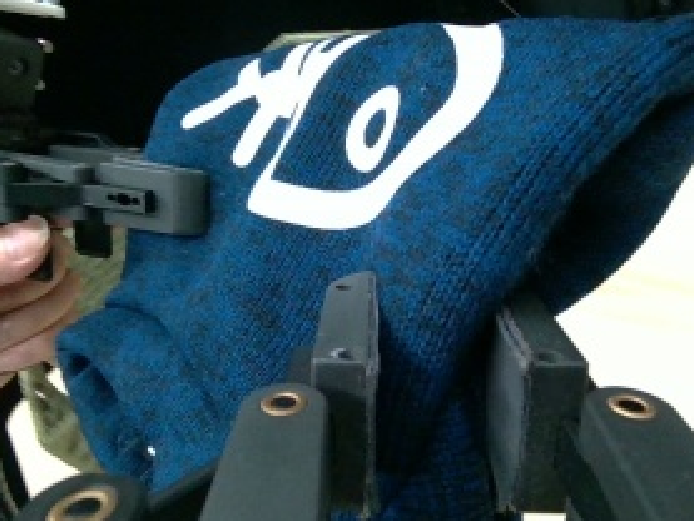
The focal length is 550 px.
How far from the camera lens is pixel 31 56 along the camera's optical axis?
0.245 meters

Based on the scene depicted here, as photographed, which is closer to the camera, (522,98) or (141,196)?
(522,98)

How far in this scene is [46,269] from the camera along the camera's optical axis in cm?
22.5

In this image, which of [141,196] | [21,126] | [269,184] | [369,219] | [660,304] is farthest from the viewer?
[660,304]

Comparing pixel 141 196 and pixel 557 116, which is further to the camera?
pixel 141 196

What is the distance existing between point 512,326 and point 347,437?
28 millimetres

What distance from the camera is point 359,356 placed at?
6.8 cm

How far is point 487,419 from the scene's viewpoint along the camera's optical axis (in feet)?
0.277

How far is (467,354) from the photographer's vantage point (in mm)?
83

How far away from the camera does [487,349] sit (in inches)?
3.31

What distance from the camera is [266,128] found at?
18.3 centimetres

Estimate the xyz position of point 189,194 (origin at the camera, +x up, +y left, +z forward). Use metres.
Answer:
(0.023, 0.056, 0.196)

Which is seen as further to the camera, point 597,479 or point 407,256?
point 407,256

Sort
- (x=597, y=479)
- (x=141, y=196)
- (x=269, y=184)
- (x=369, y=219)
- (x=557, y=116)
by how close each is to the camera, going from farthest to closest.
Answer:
(x=141, y=196) > (x=269, y=184) > (x=369, y=219) > (x=557, y=116) > (x=597, y=479)

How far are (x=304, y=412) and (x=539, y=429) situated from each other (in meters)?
0.031

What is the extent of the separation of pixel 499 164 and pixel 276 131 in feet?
0.357

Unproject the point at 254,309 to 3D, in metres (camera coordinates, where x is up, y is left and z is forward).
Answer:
(-0.012, 0.022, 0.130)

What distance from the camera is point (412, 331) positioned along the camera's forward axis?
3.30 inches

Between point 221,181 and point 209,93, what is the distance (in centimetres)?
4.4

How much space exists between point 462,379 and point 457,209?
2.7 centimetres

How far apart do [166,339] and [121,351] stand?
15 mm

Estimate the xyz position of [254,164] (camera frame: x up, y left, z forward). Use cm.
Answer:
(3.2, 3.0, 18.3)

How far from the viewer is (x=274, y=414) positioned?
62 mm
